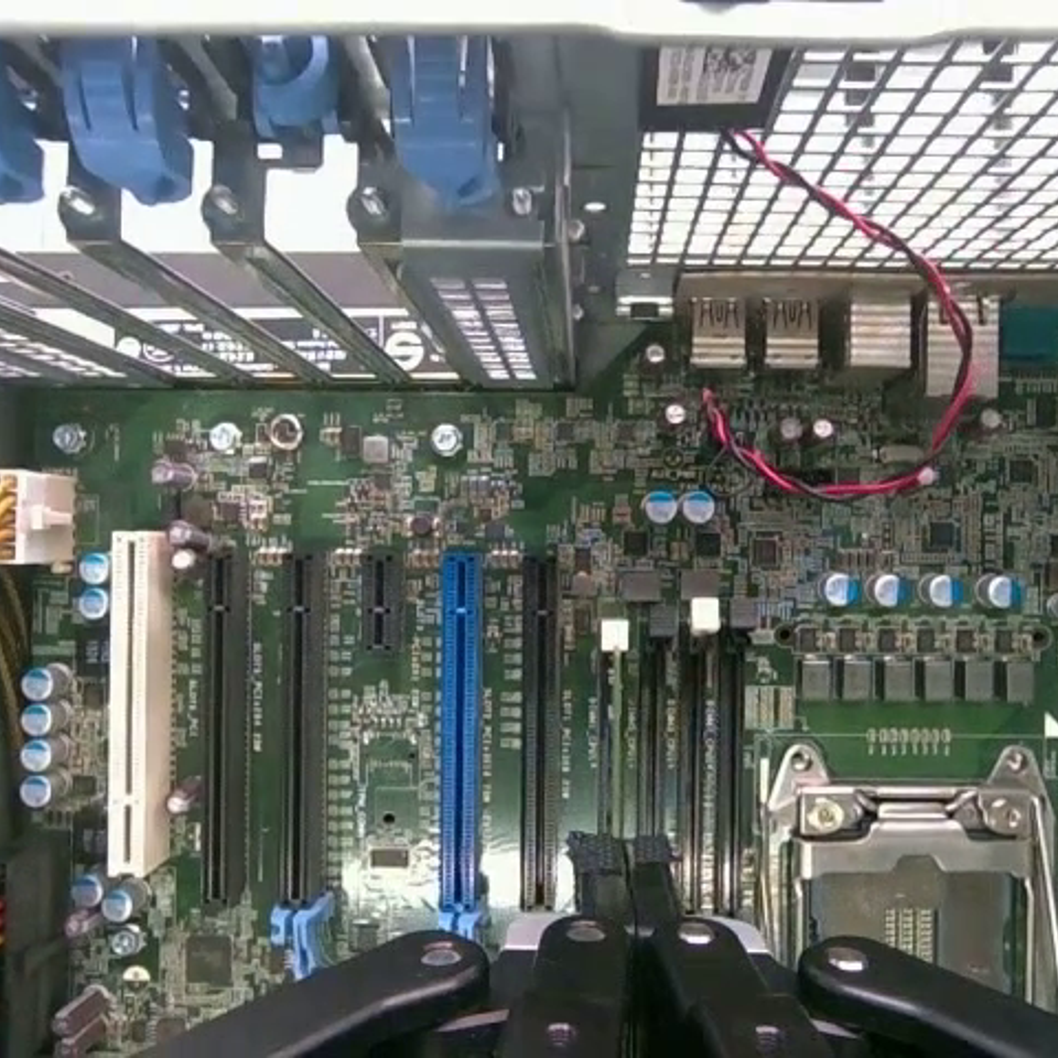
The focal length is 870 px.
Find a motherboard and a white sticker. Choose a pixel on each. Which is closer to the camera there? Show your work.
Motherboard: at (479, 629), depth ≈ 22.7 cm
White sticker: at (695, 76), depth ≈ 9.3 cm
Compare the depths: 9.3 < 22.7
Answer: white sticker
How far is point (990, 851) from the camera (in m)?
0.221
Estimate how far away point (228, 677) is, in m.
0.228
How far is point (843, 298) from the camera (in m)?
0.207
